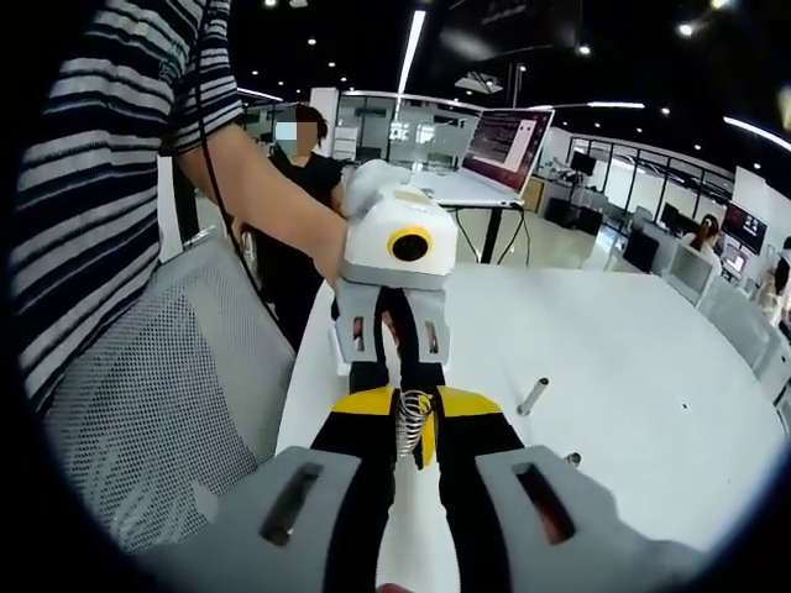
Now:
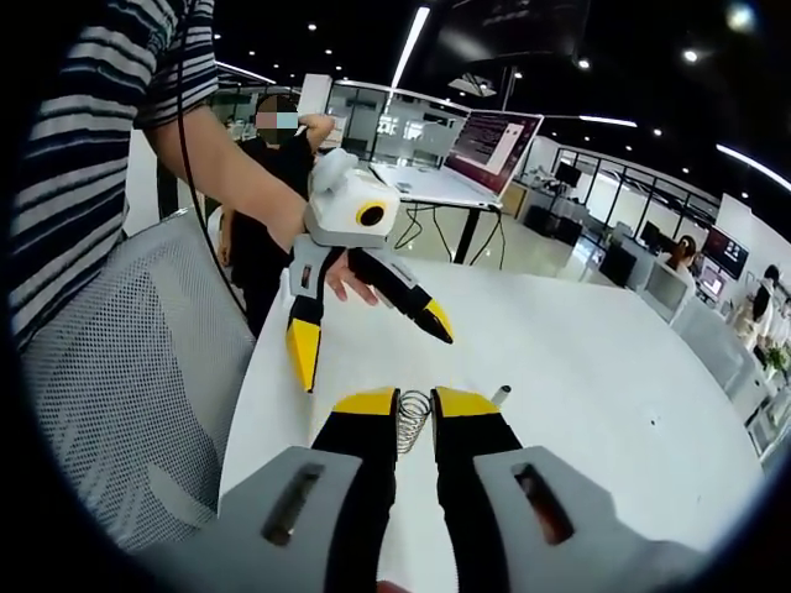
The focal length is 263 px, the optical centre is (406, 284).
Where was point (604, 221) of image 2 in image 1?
[624, 207]
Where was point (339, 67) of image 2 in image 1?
[344, 78]
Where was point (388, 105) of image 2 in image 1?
[398, 111]
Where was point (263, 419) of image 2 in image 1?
[308, 429]
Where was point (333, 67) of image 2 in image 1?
[337, 79]
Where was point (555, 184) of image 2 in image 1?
[571, 174]
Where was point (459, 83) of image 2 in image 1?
[465, 82]
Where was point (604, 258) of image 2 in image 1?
[627, 245]
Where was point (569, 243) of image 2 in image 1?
[591, 233]
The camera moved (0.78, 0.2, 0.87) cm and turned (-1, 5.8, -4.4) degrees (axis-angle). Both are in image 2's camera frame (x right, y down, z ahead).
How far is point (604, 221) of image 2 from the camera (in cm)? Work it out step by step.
Same point in image 1: (624, 207)
Lens distortion: too large to triangulate
Estimated depth ≈ 412.4 cm
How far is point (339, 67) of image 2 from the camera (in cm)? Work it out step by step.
Same point in image 1: (344, 78)
Lens distortion: too large to triangulate
Estimated depth ≈ 383.8 cm
